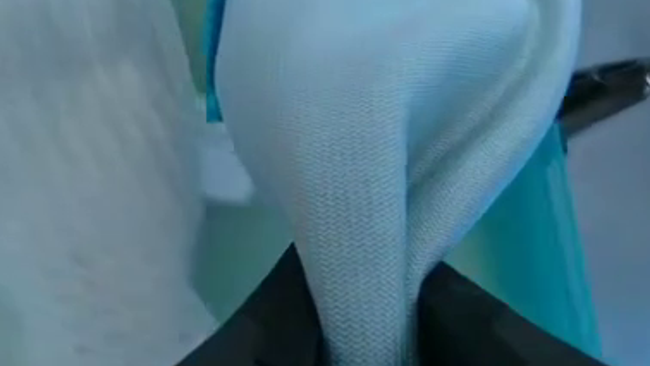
- Which one is closer to the lens, pixel <607, 47> or the light blue towel at <408, 86>, in this image?
- The light blue towel at <408, 86>
- What distance separates pixel <6, 317> from the light blue towel at <408, 86>? I need it in cm. No need to be exact.
- Roughly 15 centimeters
- Distance of pixel <6, 317> from the lens? I need it in cm. No need to be exact.
- Roughly 17 centimeters
- Which object, pixel <408, 205> or pixel <472, 310>, has more distance to the camera?
- Pixel <408, 205>
- What is the distance between the camera and pixel <389, 363>? I need it in cm. No need to be exact.
- Roughly 8 centimeters
